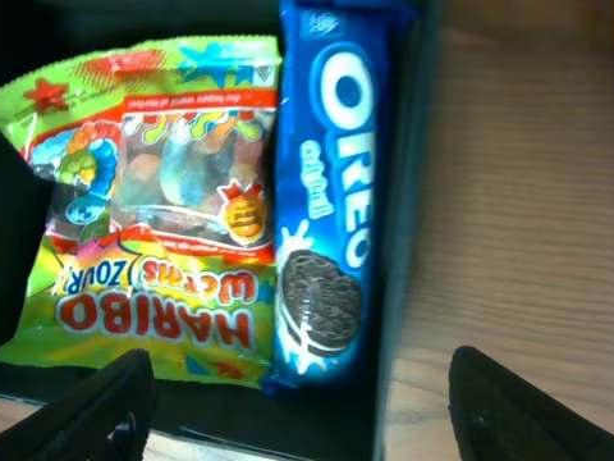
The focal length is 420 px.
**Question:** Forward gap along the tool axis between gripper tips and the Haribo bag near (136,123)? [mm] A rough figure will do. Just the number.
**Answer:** 122

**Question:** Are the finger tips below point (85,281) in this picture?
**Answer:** yes

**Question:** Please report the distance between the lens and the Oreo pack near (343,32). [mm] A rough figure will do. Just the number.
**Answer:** 160

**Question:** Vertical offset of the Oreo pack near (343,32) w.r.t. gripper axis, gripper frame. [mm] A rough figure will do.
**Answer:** up by 74

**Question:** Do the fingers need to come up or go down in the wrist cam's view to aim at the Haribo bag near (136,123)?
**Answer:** up

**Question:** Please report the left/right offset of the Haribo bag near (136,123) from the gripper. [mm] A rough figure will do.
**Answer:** left by 74

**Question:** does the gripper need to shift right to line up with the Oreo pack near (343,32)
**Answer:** yes

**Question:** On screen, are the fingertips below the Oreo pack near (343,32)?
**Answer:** yes

